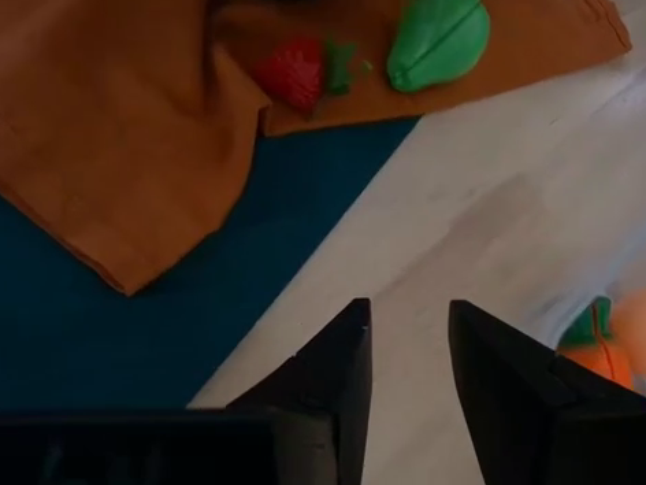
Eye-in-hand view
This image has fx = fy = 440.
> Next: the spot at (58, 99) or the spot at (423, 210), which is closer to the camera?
The spot at (58, 99)
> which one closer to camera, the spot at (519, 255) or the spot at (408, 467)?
The spot at (408, 467)
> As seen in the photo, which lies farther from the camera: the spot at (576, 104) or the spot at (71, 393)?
The spot at (576, 104)
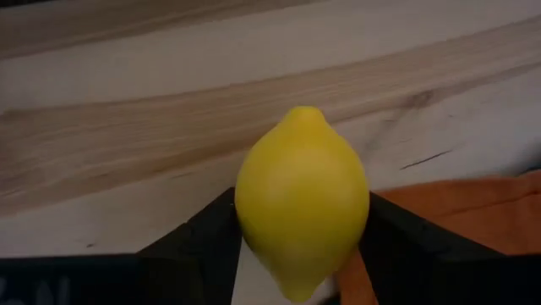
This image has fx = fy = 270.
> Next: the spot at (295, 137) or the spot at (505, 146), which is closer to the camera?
The spot at (295, 137)
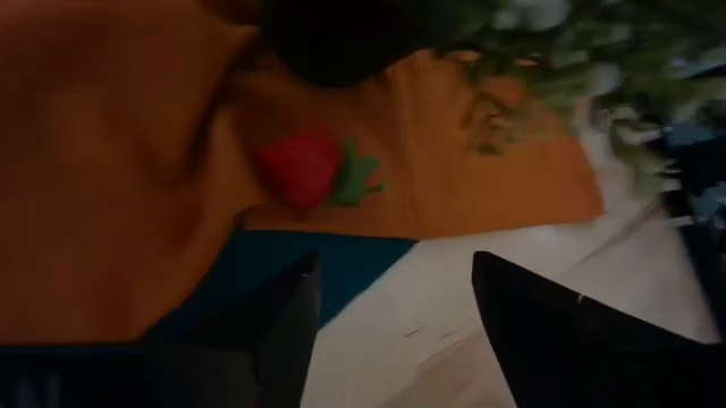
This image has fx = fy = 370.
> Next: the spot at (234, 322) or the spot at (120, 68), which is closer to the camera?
The spot at (234, 322)
